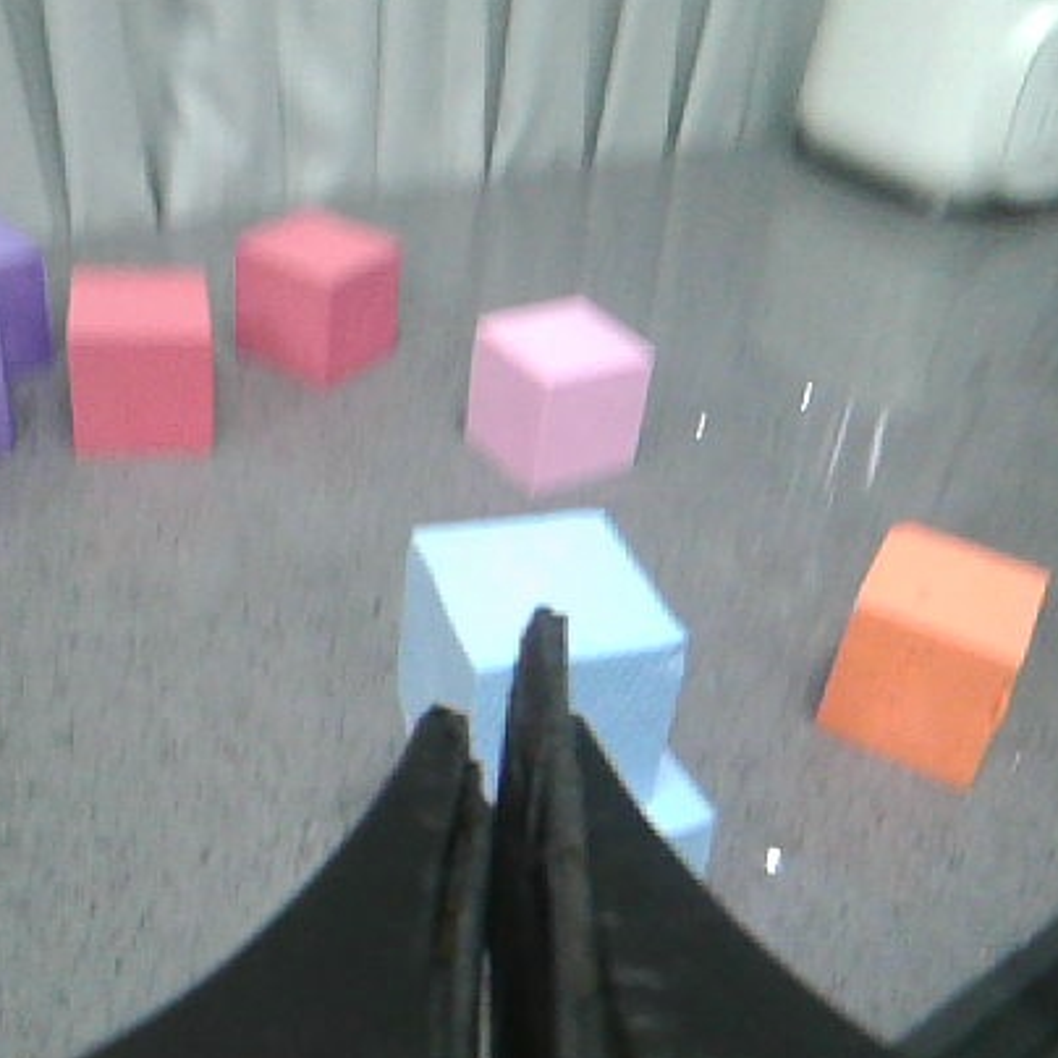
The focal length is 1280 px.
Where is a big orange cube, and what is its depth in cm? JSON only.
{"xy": [941, 629], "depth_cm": 44.4}
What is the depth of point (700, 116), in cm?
105.4
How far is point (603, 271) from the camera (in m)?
0.833
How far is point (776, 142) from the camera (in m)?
1.110
